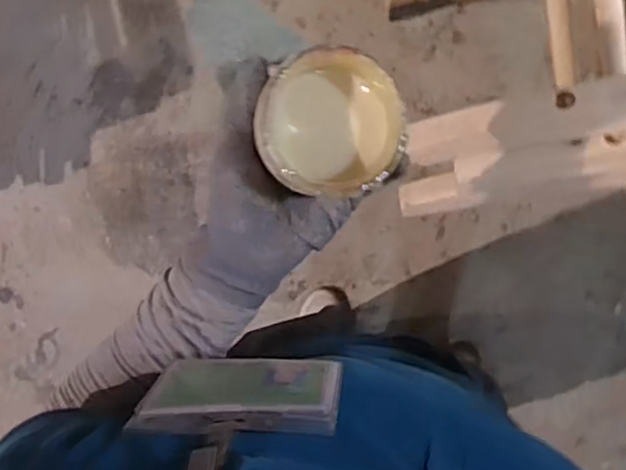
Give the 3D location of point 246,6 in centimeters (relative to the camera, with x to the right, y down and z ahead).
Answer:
(-4.0, -13.7, 39.0)

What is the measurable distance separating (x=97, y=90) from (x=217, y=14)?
1337 millimetres

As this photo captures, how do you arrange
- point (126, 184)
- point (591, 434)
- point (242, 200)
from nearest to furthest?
1. point (242, 200)
2. point (591, 434)
3. point (126, 184)

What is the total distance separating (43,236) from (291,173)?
1.452 meters

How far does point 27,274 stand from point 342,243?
0.808 metres

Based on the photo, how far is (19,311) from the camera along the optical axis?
65.17 inches

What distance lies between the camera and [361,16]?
158.5 cm

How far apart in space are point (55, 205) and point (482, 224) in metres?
1.046

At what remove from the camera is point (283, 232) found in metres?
0.397

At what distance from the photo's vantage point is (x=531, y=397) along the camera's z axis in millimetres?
1463

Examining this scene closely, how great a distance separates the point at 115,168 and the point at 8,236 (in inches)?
13.07

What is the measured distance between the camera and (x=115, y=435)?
0.309 metres

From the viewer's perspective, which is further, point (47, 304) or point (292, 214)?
point (47, 304)

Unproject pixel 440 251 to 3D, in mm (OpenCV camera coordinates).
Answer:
(292, 38, 1487)

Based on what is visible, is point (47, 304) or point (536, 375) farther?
point (47, 304)

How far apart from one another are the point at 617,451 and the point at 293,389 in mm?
1336

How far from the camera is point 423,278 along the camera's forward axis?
58.93 inches

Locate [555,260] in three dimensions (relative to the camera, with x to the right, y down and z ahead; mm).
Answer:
(542, 56, 1453)

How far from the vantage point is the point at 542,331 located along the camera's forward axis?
1.465 m

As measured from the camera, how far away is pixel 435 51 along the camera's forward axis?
1497 mm

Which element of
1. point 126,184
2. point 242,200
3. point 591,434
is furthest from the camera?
point 126,184

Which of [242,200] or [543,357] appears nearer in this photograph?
[242,200]

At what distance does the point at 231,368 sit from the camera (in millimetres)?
367
